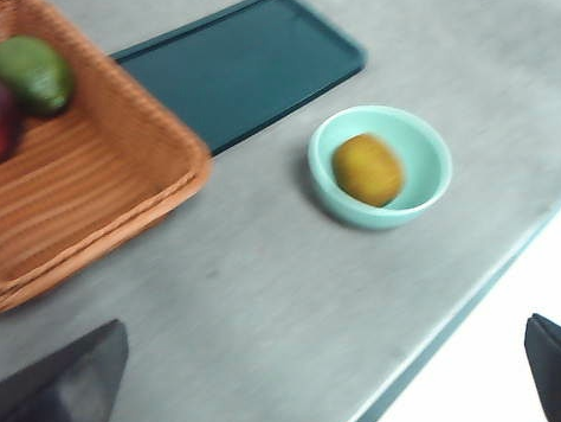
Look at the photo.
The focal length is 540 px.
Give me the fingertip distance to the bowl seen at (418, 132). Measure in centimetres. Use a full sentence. The gap from the gripper tips to the bowl seen at (418, 132) is around 39.3 centimetres.
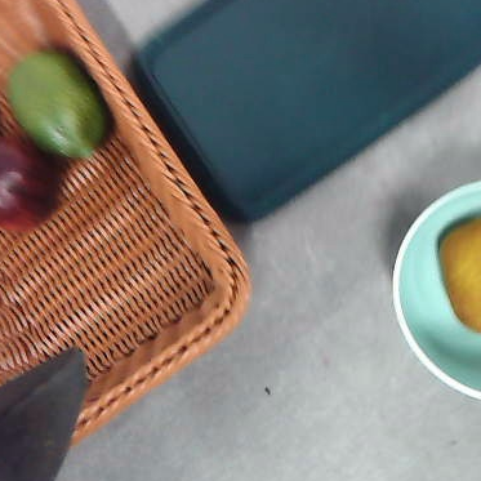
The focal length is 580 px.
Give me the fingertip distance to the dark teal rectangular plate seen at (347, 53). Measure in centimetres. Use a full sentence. The gap from the gripper tips to the dark teal rectangular plate seen at (347, 53) is around 32.3 centimetres.
